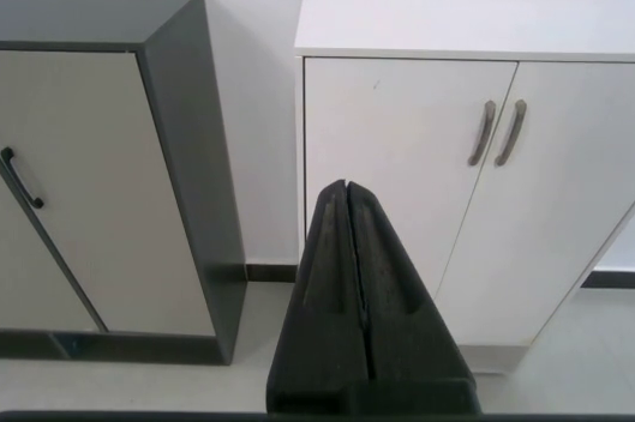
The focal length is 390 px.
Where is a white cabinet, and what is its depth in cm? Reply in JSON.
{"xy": [412, 146], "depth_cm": 41.9}
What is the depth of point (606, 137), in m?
0.407
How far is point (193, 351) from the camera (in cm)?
74.0
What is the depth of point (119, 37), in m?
0.373
